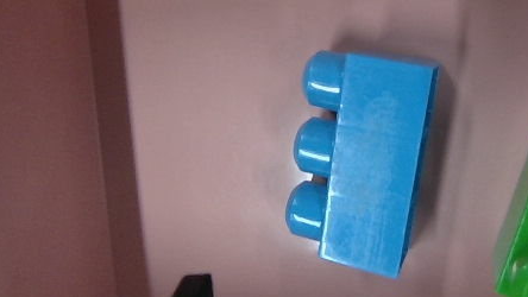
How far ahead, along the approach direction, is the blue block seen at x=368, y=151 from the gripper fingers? 8.2 cm
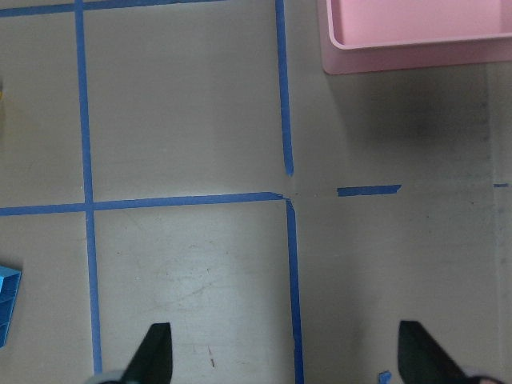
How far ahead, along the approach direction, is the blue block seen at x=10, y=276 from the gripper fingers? 26.8 cm
